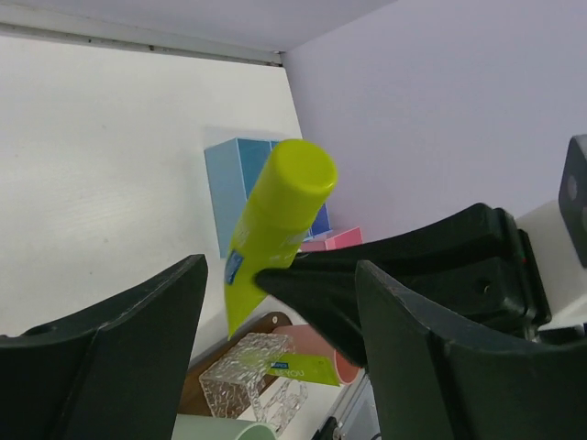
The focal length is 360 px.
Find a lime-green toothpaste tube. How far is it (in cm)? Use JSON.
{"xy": [296, 182], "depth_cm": 13.8}
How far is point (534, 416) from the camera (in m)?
0.044
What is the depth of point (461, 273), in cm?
15.8
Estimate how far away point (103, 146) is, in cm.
40.9
